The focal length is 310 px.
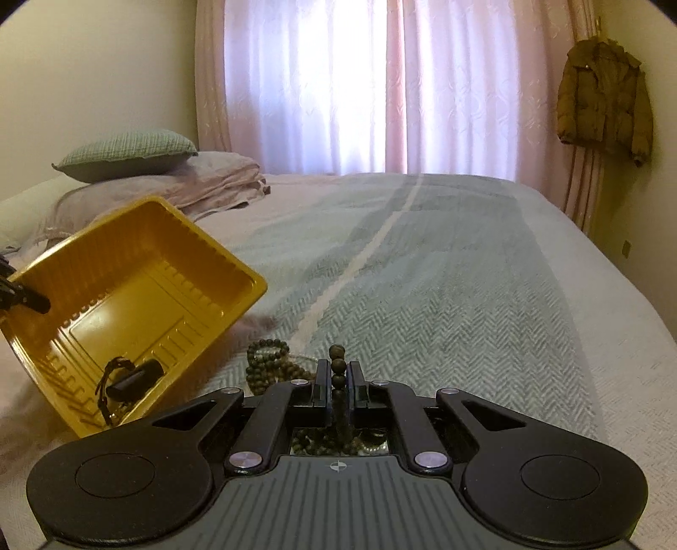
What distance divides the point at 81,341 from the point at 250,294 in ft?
0.692

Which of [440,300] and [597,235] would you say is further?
[597,235]

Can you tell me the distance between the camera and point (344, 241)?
23.96 inches

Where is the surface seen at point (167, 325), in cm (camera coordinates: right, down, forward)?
(-20.0, 3.9, 33.9)

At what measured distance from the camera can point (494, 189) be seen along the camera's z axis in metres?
0.975

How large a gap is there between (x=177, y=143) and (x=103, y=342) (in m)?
0.678

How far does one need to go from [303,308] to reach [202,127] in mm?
2326

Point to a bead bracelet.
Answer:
(337, 366)

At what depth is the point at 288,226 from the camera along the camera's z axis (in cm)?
70.1

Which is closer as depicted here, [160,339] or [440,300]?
[160,339]

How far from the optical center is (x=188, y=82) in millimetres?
1879

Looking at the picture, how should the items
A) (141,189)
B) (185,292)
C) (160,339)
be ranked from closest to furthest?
(160,339), (185,292), (141,189)

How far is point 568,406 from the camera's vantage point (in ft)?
0.715

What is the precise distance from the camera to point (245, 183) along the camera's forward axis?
40.83 inches

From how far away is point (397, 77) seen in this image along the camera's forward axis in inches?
58.56

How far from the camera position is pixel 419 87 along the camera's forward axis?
148.4 cm

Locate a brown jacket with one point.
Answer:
(601, 93)

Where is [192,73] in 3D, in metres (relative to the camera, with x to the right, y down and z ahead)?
(-1.129, -1.722, 1.867)

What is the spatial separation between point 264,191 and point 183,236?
733 mm

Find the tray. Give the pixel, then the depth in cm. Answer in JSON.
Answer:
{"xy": [203, 237], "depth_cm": 37.2}
